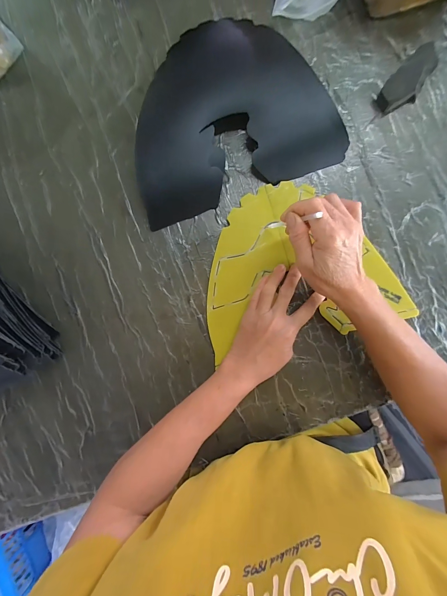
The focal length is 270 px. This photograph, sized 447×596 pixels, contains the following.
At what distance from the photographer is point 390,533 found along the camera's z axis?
17.9 cm

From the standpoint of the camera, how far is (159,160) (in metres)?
0.35

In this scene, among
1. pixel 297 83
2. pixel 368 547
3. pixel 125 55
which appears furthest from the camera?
pixel 125 55

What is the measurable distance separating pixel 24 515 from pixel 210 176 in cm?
55.7

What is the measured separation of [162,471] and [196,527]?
0.308 feet

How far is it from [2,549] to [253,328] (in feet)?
2.87

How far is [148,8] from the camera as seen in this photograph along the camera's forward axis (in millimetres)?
357

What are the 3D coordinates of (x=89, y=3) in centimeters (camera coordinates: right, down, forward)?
(-18.2, -40.1, 36.2)

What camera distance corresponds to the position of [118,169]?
14.71 inches

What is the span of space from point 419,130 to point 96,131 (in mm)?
433

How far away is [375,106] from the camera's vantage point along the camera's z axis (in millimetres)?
350

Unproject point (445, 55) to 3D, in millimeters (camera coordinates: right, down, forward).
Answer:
(285, -311, 342)

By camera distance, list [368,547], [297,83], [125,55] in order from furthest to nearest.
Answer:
[125,55]
[297,83]
[368,547]

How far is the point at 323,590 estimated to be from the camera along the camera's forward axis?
0.16 m

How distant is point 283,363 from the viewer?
0.33m

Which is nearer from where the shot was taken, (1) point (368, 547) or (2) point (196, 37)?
(1) point (368, 547)

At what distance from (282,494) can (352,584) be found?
8.0cm

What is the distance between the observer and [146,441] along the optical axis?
31.4 cm

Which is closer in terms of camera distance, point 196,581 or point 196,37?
point 196,581

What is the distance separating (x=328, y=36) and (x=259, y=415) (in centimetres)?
51.4

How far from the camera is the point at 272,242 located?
1.181ft

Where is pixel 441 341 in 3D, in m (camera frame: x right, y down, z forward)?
(0.287, 0.057, 0.349)

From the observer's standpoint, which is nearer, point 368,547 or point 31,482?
point 368,547
